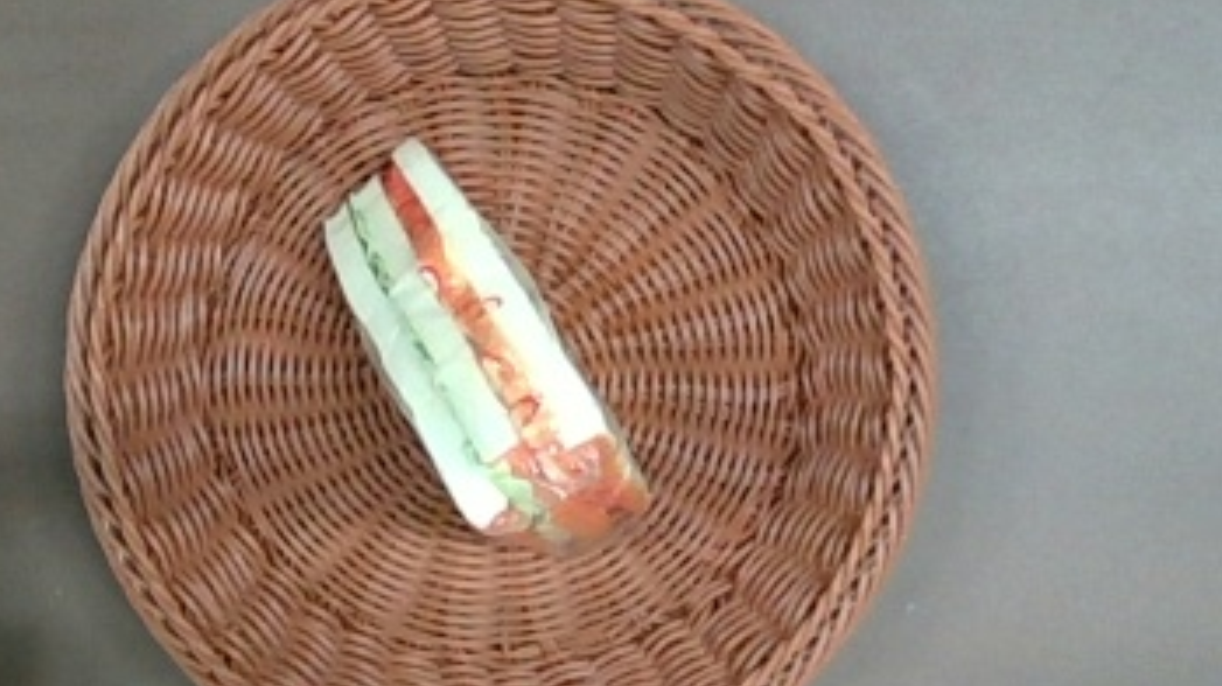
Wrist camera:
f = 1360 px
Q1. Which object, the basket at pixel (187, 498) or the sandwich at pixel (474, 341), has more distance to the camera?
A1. The basket, I'd say.

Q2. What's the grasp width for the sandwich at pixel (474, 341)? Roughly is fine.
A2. That'd be about 2 inches.

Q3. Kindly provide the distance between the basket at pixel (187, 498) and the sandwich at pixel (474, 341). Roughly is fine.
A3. ~6 inches

